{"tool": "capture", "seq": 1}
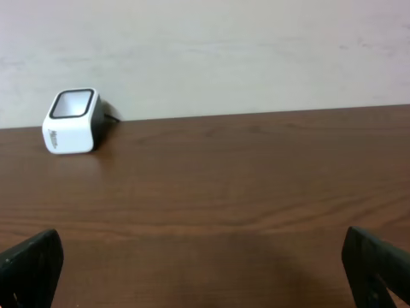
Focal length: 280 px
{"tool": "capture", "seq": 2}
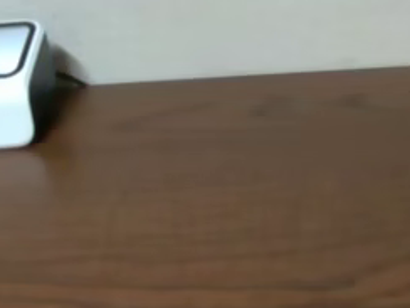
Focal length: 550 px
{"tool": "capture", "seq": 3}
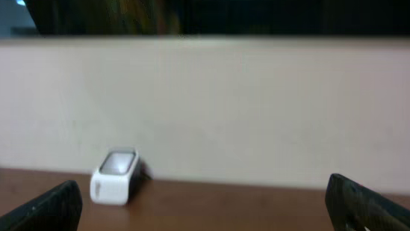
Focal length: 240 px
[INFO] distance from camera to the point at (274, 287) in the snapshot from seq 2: 325 mm.
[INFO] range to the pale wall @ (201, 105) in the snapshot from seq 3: 598 mm.
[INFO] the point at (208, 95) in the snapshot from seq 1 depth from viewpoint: 576 mm.
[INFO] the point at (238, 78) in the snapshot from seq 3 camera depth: 582 mm.
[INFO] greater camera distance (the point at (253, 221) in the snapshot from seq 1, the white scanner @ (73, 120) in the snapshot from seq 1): The white scanner @ (73, 120) in the snapshot from seq 1.
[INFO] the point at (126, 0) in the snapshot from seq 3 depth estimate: 727 mm.
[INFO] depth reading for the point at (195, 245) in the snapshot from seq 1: 302 mm.
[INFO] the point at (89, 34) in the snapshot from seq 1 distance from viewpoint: 514 mm.
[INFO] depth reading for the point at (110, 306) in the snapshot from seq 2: 328 mm.
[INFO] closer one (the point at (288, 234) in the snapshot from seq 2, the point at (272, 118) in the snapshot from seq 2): The point at (288, 234) in the snapshot from seq 2.
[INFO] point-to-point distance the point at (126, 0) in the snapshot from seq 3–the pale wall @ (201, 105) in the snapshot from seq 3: 421 mm.
